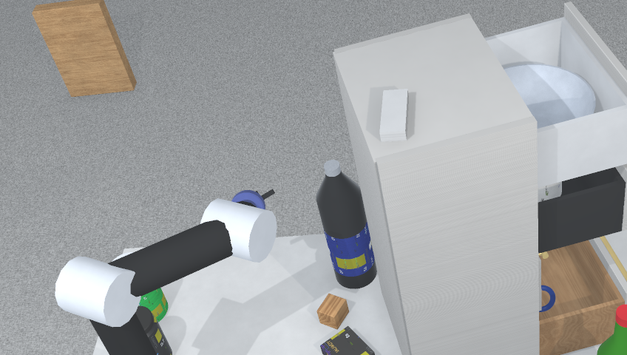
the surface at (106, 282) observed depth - 4.3 feet
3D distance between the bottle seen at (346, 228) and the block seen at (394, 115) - 1.7 feet
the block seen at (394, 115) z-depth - 4.0 feet
